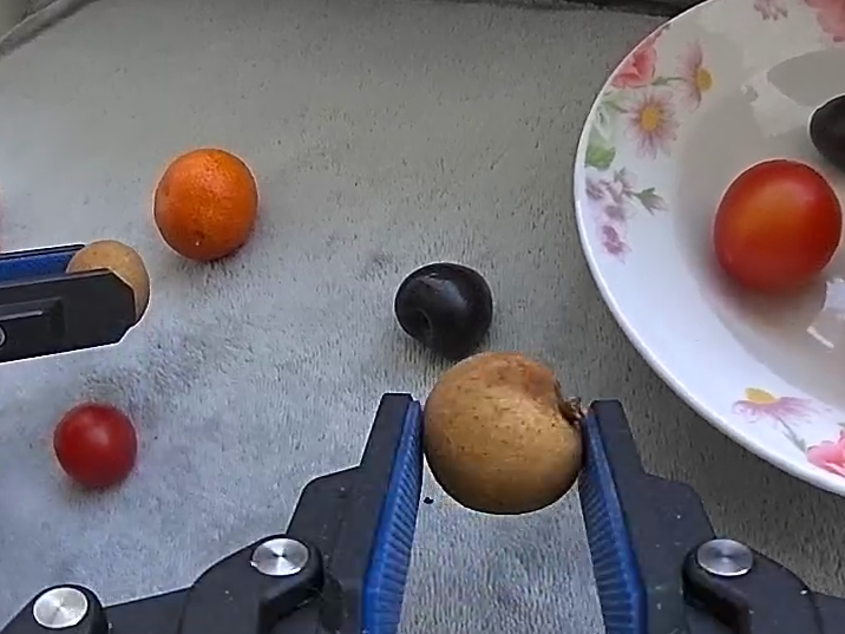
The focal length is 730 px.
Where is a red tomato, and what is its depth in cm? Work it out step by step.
Position in the image: (778, 217)
Edges: (777, 159), (777, 292)
Size in the image = 292 - 159 = 133 px
True size ≈ 3.2 cm
Distance = focal length · true size / size in the image = 730 · 3.2 / 133 = 17.6 cm
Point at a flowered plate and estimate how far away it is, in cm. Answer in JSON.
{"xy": [824, 377], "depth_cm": 15.1}
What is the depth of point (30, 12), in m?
0.41
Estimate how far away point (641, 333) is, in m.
0.14
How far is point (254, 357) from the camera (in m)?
0.20
